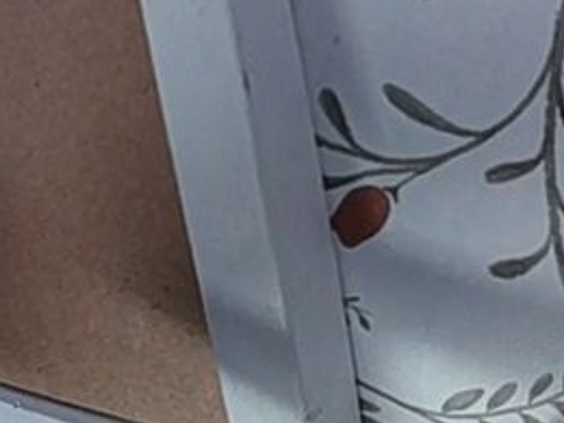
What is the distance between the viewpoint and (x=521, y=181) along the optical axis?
0.09m

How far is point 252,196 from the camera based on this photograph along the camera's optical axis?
98mm

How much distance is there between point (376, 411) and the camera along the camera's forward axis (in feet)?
0.38

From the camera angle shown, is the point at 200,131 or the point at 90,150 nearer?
the point at 200,131

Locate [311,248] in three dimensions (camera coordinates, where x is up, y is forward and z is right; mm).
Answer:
(-5, 106, 4)

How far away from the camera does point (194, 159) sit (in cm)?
10.2

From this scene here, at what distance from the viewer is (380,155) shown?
0.10 metres

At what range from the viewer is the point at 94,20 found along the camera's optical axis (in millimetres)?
111

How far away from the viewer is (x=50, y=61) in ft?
0.39

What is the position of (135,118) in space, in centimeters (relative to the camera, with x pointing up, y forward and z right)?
(1.4, 11.2, -2.3)

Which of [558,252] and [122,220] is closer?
[558,252]

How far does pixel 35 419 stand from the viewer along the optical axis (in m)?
0.15

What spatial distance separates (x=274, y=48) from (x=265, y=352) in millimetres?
43

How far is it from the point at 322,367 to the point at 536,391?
31mm

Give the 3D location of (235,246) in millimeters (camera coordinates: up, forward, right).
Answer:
(-5, 103, -6)

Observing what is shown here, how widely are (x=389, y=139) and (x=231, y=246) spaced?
0.087 feet

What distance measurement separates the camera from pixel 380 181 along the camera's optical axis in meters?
0.10

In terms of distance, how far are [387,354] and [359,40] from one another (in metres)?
0.05
